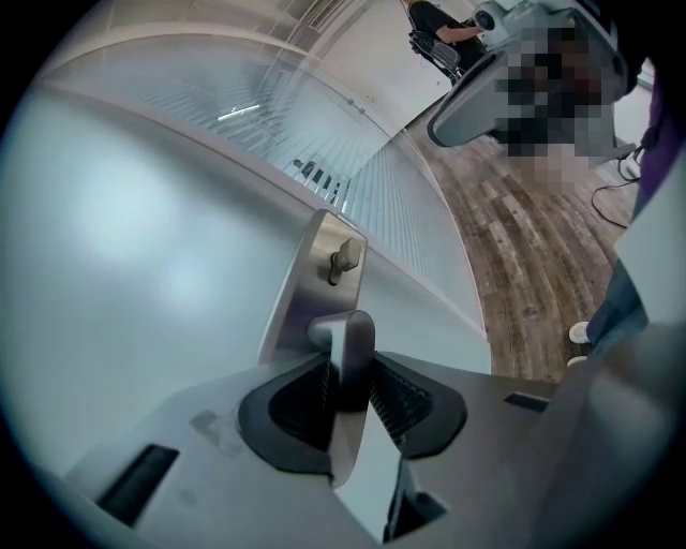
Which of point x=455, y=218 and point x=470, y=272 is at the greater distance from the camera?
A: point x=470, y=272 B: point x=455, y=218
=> B
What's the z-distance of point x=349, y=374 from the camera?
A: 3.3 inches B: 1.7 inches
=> A
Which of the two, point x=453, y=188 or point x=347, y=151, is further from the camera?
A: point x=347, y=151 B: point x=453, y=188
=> B
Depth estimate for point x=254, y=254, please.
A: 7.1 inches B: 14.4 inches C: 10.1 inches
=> A
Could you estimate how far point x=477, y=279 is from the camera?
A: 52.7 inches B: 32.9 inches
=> B
